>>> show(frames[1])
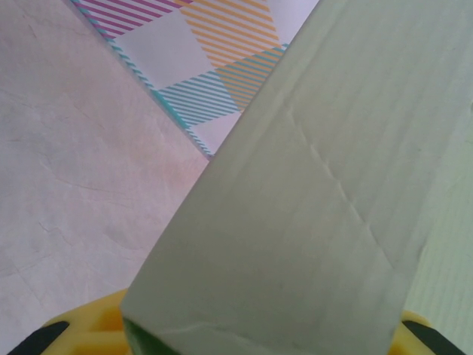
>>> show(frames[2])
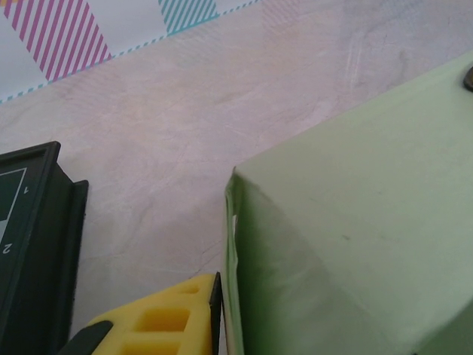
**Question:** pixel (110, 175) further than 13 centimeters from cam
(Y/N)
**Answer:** Y

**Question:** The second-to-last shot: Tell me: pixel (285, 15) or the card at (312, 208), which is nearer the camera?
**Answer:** The card at (312, 208)

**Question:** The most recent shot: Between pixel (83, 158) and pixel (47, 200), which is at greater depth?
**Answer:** Pixel (83, 158)

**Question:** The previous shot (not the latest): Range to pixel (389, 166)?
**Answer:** 6.4 centimeters

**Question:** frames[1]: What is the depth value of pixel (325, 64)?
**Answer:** 7.1 centimeters

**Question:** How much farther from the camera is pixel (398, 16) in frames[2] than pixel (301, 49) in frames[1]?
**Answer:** 27.8 centimeters

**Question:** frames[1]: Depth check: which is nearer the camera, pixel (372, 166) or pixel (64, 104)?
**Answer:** Pixel (372, 166)

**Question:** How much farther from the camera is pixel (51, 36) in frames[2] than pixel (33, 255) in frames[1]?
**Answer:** 15.9 centimeters

